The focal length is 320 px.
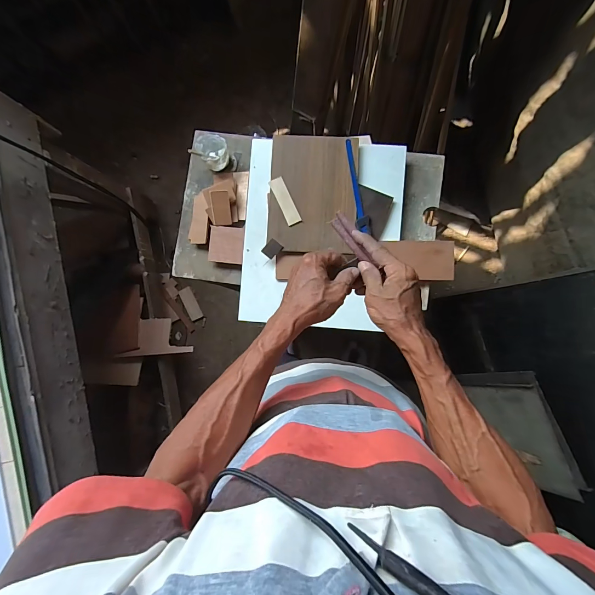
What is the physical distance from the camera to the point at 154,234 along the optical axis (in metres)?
1.247

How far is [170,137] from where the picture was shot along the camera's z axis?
1.350m

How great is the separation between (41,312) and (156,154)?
94.6 centimetres

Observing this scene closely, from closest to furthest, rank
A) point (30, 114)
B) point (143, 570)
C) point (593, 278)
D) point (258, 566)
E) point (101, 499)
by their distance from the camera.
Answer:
1. point (258, 566)
2. point (143, 570)
3. point (101, 499)
4. point (593, 278)
5. point (30, 114)

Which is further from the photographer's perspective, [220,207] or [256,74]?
[256,74]

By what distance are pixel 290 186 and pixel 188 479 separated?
1.817 feet

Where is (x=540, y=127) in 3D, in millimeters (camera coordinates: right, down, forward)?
(679, -475, 883)

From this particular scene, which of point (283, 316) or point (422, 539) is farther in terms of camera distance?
point (283, 316)

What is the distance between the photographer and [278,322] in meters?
0.372

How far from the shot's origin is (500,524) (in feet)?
0.749

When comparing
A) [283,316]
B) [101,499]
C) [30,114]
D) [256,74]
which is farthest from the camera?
[256,74]

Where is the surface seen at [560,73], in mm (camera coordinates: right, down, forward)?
(645, -550, 774)

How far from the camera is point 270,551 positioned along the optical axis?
173 mm

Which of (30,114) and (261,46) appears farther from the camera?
(261,46)

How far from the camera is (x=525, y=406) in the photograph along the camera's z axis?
74.3 cm

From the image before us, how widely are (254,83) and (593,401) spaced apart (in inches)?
57.19

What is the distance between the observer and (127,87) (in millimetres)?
1249

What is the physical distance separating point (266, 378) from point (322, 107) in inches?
35.18

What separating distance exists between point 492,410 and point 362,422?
2.236 feet

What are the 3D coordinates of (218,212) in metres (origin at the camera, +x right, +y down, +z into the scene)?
(-0.172, -0.187, 0.692)

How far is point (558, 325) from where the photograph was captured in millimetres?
646

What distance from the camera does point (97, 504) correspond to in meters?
0.252

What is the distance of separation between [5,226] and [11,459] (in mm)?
437
